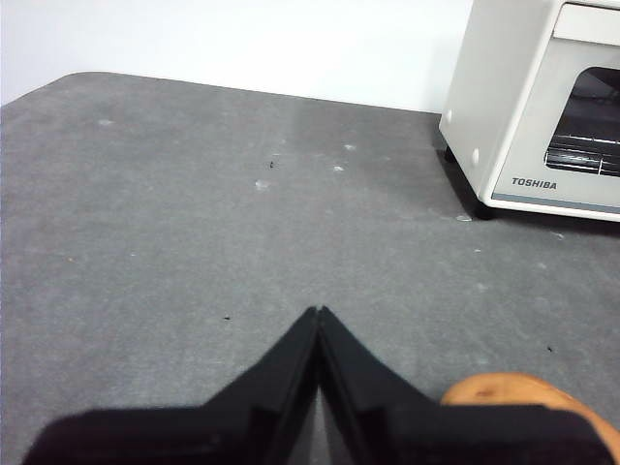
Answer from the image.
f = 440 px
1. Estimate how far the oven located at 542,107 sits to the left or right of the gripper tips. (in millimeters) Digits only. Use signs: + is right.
+183
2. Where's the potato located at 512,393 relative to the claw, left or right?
right
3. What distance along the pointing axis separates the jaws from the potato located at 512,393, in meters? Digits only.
0.063
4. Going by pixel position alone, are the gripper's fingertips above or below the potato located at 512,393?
above
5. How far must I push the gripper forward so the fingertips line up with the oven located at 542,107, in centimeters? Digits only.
26.9
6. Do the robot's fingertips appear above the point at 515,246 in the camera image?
no
